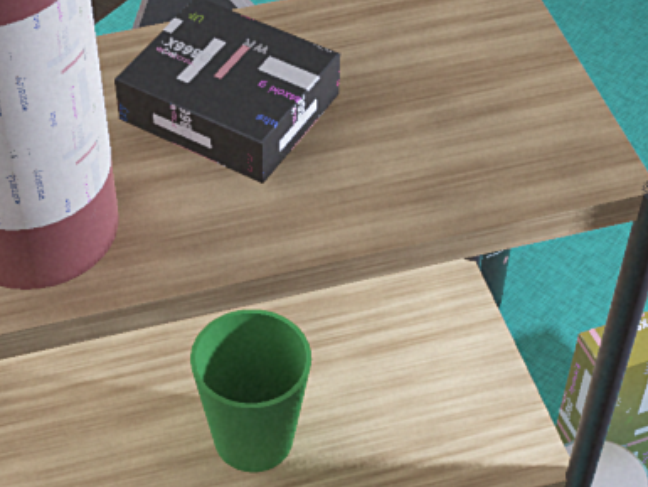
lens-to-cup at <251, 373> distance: 86.0 centimetres.
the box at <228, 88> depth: 67.1 centimetres.
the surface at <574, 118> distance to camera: 70.1 centimetres.
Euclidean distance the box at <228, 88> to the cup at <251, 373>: 24.0 centimetres.
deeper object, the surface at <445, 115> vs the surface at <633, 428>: The surface at <633, 428>.
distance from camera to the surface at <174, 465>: 85.5 centimetres.
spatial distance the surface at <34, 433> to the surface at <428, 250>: 32.5 centimetres.
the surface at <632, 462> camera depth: 104.3 centimetres.
